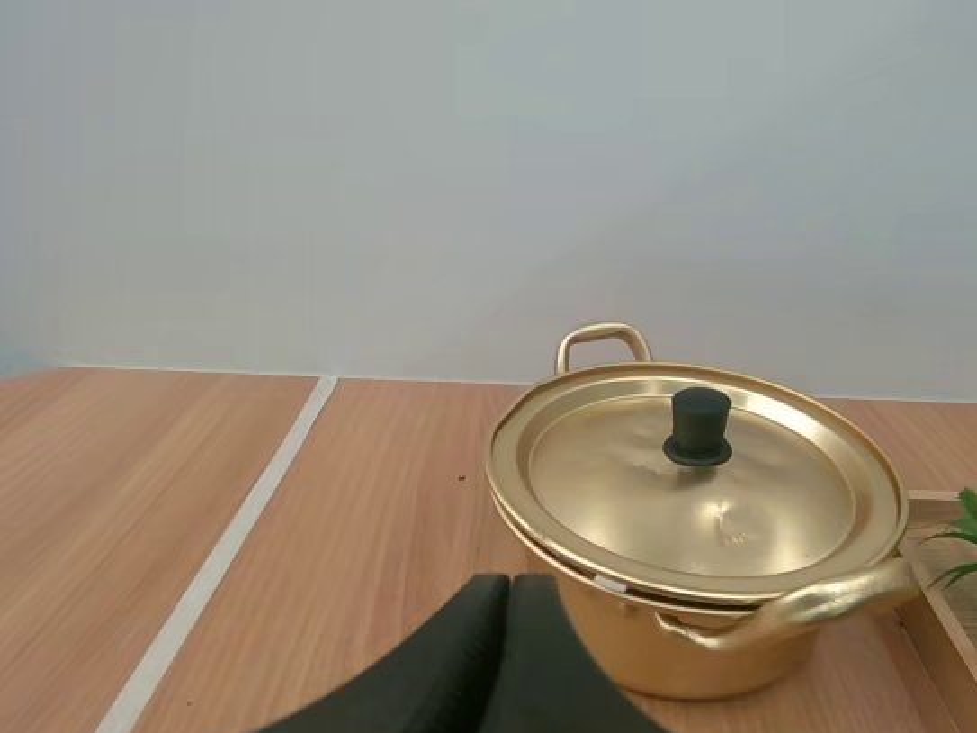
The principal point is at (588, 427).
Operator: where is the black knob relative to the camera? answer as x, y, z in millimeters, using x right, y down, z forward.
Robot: (43, 6, 279)
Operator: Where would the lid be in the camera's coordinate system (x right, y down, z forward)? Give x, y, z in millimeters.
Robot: (36, 21, 272)
